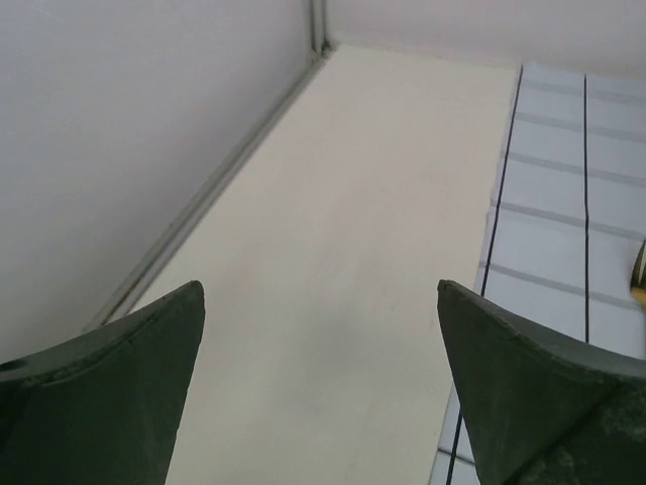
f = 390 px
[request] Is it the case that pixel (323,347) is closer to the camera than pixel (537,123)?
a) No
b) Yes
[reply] b
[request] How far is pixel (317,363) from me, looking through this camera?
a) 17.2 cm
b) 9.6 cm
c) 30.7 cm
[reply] c
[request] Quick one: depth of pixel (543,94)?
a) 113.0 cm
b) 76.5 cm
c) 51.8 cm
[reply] c
